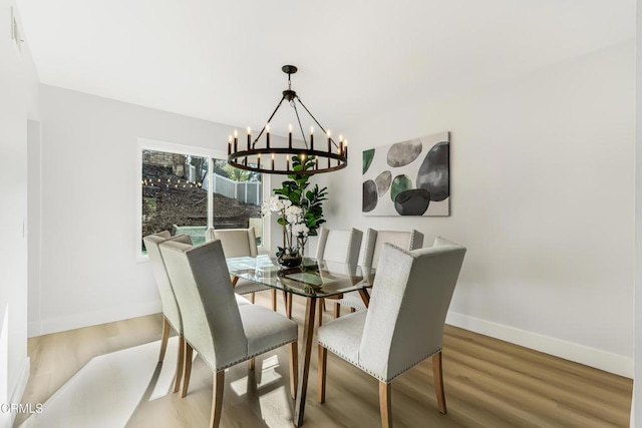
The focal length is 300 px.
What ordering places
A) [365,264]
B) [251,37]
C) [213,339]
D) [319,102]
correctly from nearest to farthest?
[213,339]
[251,37]
[365,264]
[319,102]

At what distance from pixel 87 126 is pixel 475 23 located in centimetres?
371

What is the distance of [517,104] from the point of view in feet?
8.96

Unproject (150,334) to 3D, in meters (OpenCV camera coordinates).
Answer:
(-1.66, 1.18, 2.89)

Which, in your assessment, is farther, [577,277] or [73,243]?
[73,243]

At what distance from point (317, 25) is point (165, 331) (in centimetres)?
248

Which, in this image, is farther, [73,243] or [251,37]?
[73,243]

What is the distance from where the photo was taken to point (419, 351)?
61.3 inches

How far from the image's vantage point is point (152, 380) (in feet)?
6.76

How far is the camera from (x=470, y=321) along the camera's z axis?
304 cm

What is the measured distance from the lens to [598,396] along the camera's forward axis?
75.8 inches

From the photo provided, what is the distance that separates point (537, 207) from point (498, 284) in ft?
2.61

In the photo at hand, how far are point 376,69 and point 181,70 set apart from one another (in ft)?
5.70

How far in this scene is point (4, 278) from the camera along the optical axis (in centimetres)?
150

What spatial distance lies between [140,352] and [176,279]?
1.37 m

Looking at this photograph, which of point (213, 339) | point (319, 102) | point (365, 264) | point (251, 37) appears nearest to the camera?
point (213, 339)

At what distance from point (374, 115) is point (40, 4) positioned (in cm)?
319

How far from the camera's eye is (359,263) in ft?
10.5

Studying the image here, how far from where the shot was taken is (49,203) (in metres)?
2.92

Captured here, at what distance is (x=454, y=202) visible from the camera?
3.15 m

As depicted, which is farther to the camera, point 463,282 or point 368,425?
point 463,282

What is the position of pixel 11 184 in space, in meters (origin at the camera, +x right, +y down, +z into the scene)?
(-1.74, -0.16, 1.66)

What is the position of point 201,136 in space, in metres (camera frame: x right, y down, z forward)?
(-1.60, -1.03, 3.95)
